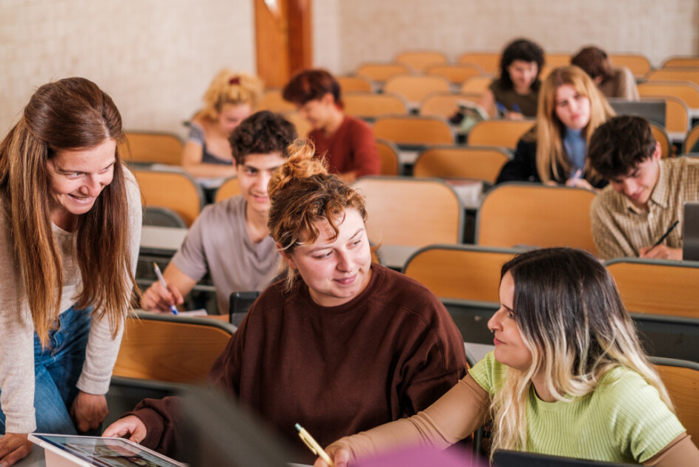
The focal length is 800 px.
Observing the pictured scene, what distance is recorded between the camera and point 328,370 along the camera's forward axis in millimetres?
1709

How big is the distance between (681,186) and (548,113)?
47.0 inches

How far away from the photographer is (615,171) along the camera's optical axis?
2669mm

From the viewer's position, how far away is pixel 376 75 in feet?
27.4

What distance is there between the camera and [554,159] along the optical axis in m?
3.81

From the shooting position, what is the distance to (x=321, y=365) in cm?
172

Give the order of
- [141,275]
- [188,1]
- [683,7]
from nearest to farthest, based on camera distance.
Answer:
1. [141,275]
2. [188,1]
3. [683,7]

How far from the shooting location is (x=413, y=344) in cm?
165

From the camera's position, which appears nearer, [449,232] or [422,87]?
[449,232]

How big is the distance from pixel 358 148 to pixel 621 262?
6.43ft

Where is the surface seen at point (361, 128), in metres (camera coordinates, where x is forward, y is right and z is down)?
(4.17, 0.06, -0.55)

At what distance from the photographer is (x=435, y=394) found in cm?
165

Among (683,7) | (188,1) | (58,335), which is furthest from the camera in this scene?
(683,7)

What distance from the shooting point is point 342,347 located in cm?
171

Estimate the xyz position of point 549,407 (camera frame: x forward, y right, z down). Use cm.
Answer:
(148, 37, 32)

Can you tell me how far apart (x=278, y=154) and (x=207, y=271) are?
479 millimetres

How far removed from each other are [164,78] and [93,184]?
4749 millimetres

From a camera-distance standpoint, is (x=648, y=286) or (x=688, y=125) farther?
(x=688, y=125)

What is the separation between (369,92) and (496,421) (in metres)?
5.54

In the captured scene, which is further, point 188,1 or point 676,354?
point 188,1

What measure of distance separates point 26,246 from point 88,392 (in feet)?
1.56

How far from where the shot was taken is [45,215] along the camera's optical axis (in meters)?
1.64

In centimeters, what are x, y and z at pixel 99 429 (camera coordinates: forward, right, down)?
(204, -64, 50)
